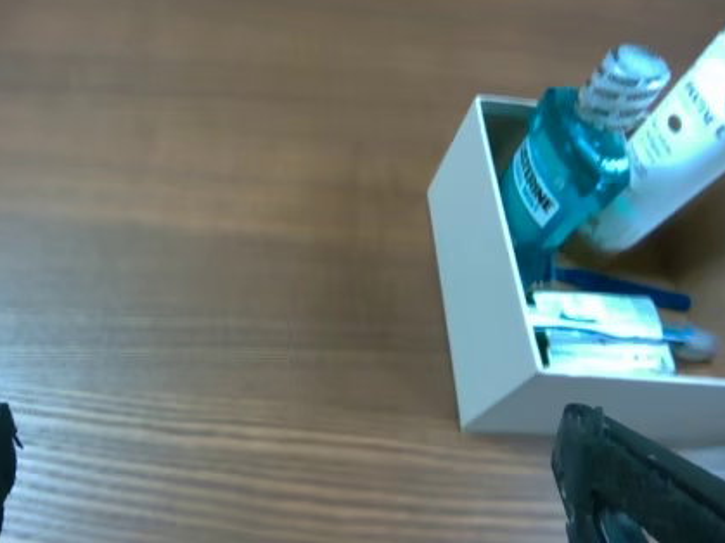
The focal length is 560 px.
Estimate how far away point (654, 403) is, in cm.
28.5
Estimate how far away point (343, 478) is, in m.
0.320
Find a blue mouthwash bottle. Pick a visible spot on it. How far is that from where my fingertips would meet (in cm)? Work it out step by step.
Where the fingertips would meet: at (282, 432), depth ~ 9.5 cm
Blue mouthwash bottle: at (566, 177), depth ~ 31.1 cm
Ahead = object depth - fingertip depth = 31.1 - 9.5 = 21.6 cm
Right of the fingertips ~ 15.6 cm
Down from the fingertips ~ -6.5 cm
Distance = sqrt(ahead**2 + right**2 + down**2) = sqrt(21.6**2 + 15.6**2 + (-6.5)**2) = 27.4 cm
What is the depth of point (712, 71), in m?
0.306
